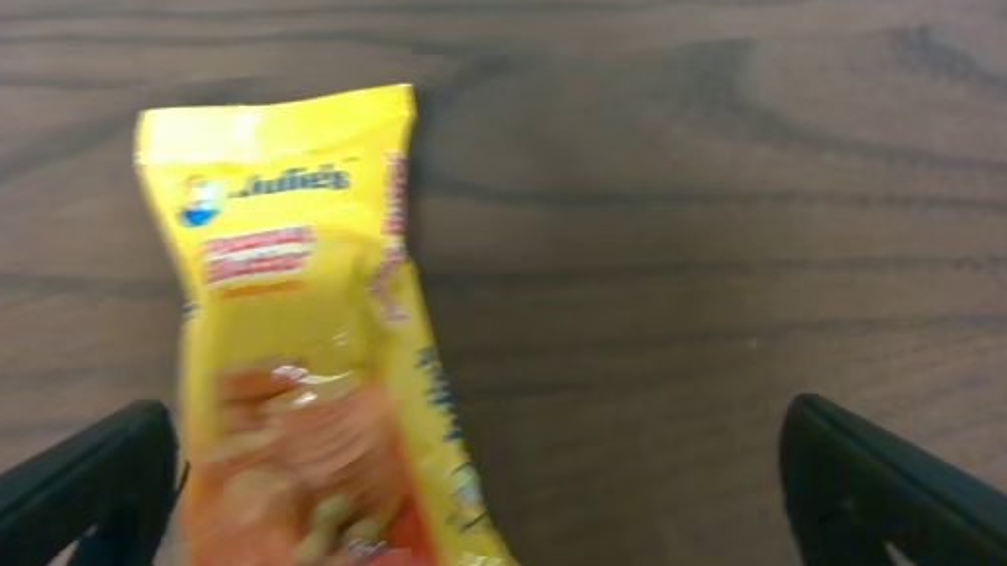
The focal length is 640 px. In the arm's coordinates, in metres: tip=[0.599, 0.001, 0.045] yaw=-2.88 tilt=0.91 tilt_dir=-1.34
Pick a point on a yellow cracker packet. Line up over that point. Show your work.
Yellow cracker packet: at (332, 484)
Where the gripper would land: (461, 470)
Gap right in the picture ≈ -0.025 m
Gap up in the picture ≈ -0.003 m
Picture right, in the arm's axes = (cos(yaw), sin(yaw)) = (cos(-2.88), sin(-2.88)) = (-0.966, -0.259)
Picture up, in the arm's axes = (-sin(yaw), cos(yaw)) = (0.259, -0.966)
Move = gap right * picture right + gap up * picture up = -0.025 * (-0.966, -0.259) + (-0.003) * (0.259, -0.966) = (0.023, 0.009) m
New position = tip + move = (0.599, 0.001) + (0.023, 0.009) = (0.622, 0.010) m
Length of the move = sqrt(0.023^2 + 0.009^2) = 0.025 m
Lined up to begin with (within 0.02 m)? 0.025 >= 0.02, so no
